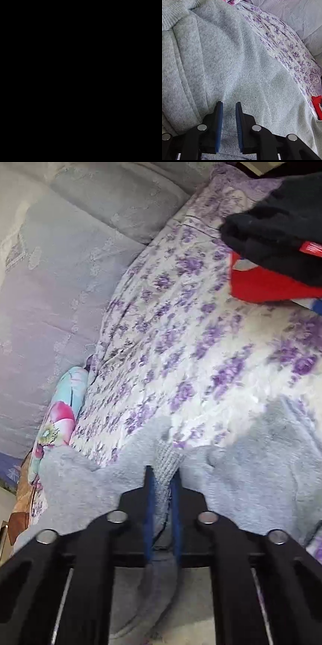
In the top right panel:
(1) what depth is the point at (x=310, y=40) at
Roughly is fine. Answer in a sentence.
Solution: The camera is 846 mm from the point at (x=310, y=40).
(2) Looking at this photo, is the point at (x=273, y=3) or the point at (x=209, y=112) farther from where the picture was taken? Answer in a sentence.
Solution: The point at (x=273, y=3) is the more distant one.
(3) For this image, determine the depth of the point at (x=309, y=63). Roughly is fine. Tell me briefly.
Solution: 841 mm from the camera.
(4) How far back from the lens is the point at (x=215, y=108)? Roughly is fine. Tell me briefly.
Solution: Roughly 102 mm from the viewpoint.
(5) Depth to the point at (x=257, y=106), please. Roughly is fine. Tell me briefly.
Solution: Roughly 156 mm from the viewpoint.
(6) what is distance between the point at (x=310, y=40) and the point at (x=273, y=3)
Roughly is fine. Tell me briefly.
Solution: Estimated: 441 mm.
